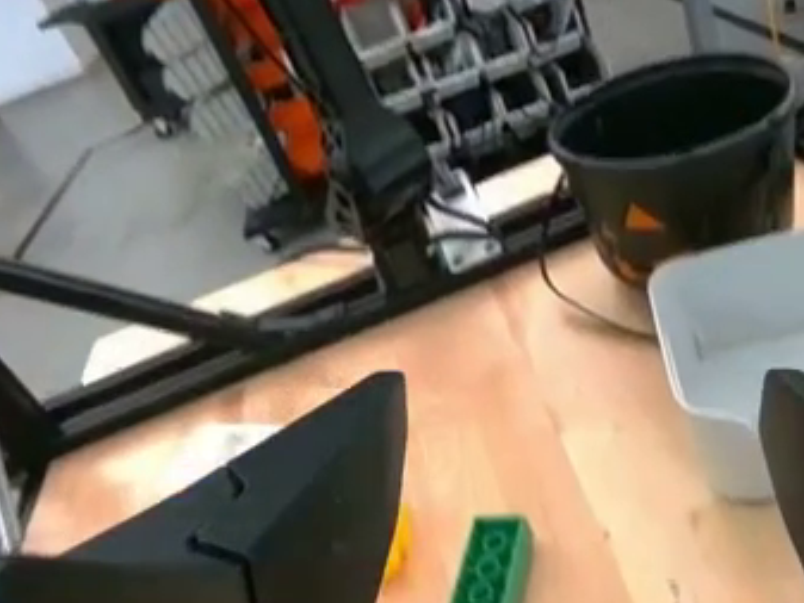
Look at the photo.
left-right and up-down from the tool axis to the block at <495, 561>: 0.7 inches to the left, then 9.5 inches down
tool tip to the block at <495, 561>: 13.5 inches
